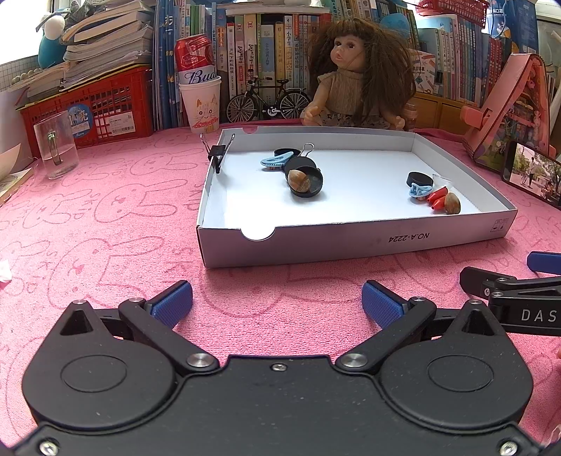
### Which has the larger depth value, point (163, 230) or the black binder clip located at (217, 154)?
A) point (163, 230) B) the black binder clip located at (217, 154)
B

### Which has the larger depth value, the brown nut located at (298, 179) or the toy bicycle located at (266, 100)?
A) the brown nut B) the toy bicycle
B

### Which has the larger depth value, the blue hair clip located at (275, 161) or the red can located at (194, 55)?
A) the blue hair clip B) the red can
B

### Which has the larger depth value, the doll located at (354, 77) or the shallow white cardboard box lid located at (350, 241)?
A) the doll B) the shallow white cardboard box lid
A

